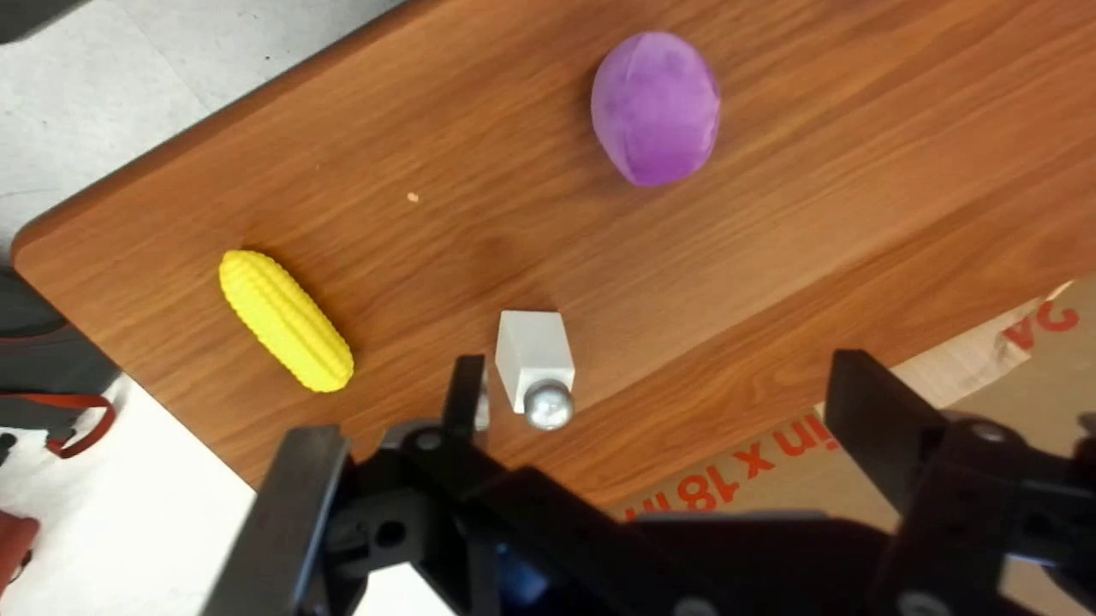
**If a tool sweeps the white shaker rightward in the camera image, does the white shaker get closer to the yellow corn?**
No.

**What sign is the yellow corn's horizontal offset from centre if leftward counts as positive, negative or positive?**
Positive.

